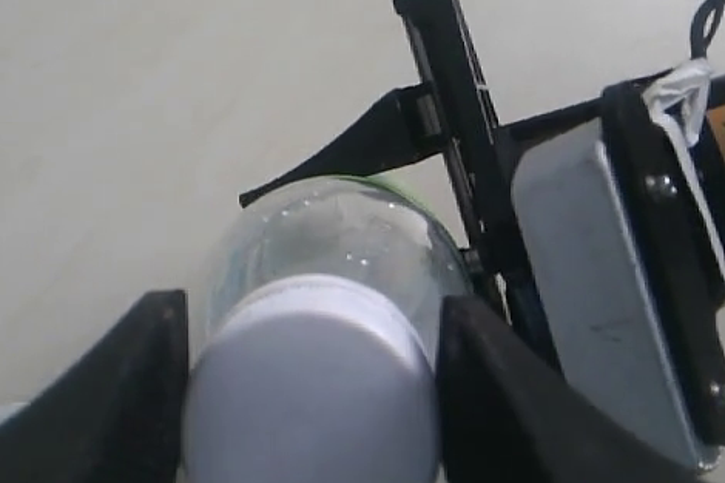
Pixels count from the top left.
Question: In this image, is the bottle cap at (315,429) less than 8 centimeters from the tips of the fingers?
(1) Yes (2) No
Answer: 1

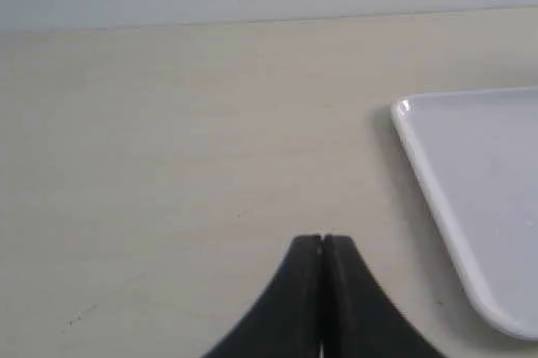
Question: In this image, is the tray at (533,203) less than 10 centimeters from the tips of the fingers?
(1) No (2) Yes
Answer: 1

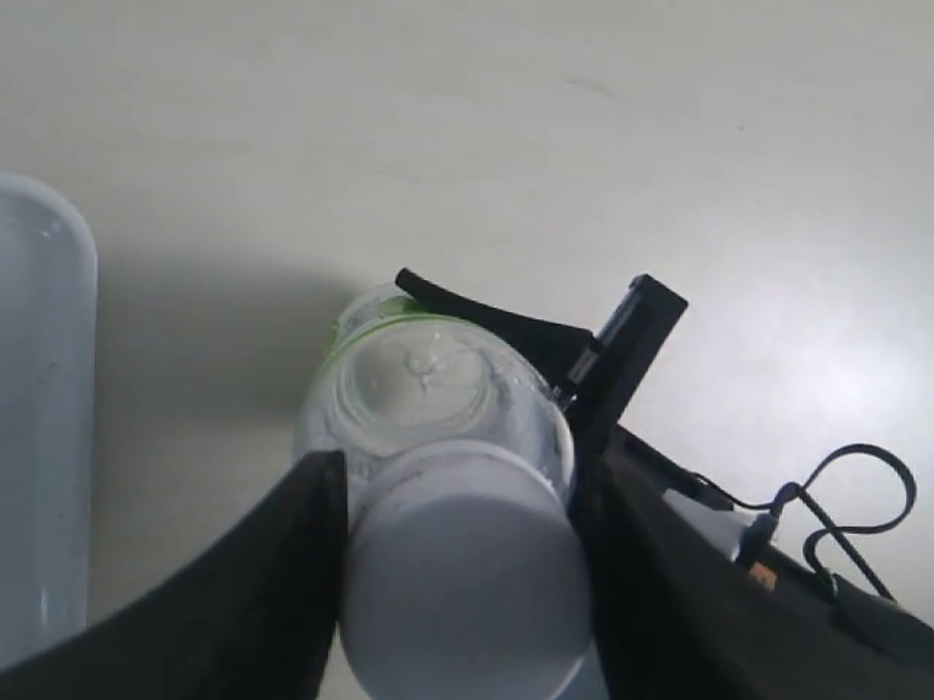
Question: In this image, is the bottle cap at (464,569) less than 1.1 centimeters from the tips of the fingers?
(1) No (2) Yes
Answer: 1

